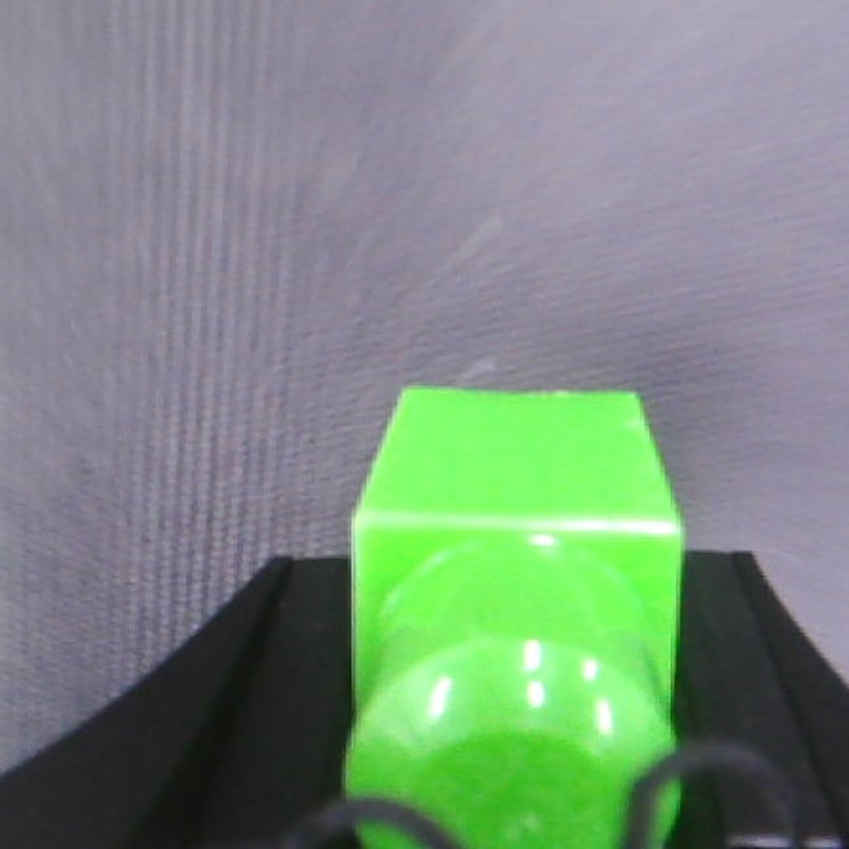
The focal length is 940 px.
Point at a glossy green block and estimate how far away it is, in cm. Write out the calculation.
Location: (519, 527)
Opposite edges: (353, 615), (676, 624)
Apparent span = √((676 - 353)² + (624 - 615)²) = 323 px
Physical span ≈ 3.0 cm
Depth = focal length · physical span / apparent span = 940 · 3.0 / 323 = 8.7 cm
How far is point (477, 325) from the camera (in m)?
0.140
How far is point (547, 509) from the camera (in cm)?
9.2
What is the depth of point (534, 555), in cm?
8.9
